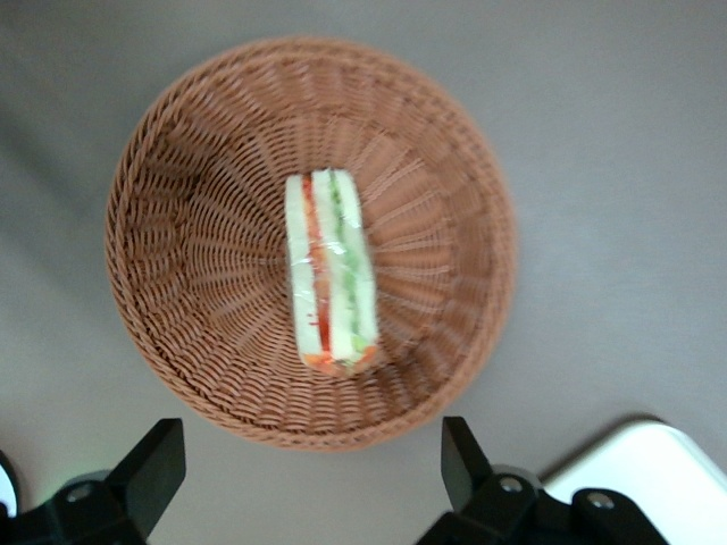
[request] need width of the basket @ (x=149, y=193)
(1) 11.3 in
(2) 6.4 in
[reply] (1) 11.3 in
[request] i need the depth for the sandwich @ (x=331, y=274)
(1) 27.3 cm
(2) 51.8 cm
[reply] (1) 27.3 cm
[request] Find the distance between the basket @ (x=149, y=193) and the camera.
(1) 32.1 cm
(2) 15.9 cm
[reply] (1) 32.1 cm
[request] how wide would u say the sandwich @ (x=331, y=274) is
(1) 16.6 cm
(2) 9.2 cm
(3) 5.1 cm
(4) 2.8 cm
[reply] (3) 5.1 cm
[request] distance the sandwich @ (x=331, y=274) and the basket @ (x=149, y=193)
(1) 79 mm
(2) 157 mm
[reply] (2) 157 mm
